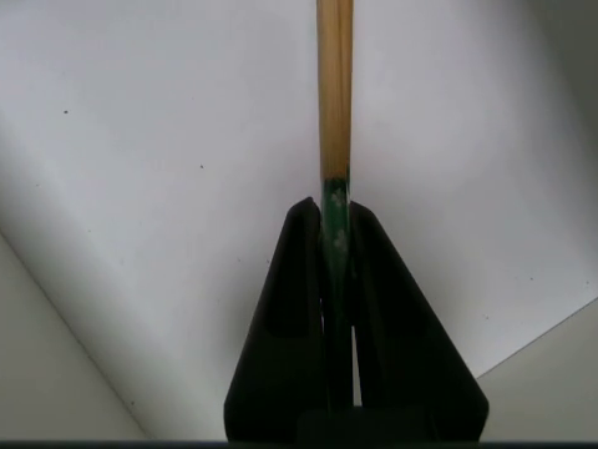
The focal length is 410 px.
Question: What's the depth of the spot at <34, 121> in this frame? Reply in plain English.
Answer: The distance between the lens and the spot at <34, 121> is 18.4 cm.

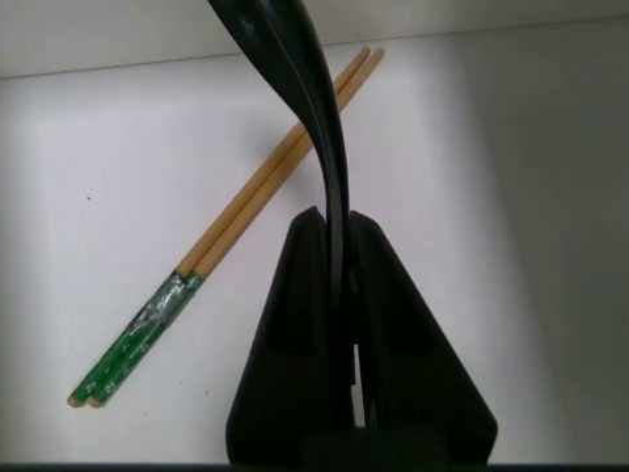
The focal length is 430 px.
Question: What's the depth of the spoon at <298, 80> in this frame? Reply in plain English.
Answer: The distance between the lens and the spoon at <298, 80> is 11.2 cm.

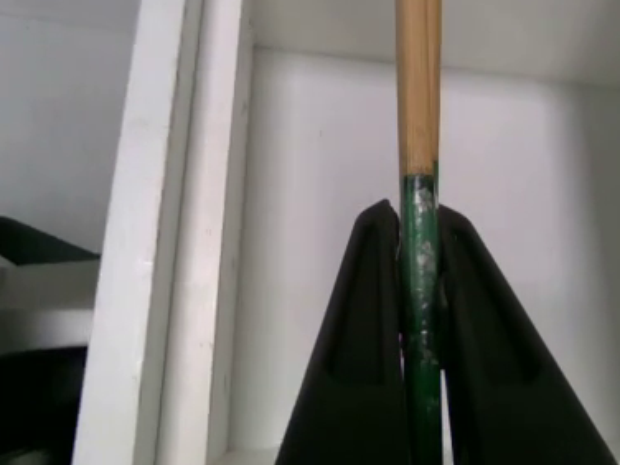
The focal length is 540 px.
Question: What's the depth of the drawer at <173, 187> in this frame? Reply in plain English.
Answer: The distance between the lens and the drawer at <173, 187> is 22.8 cm.

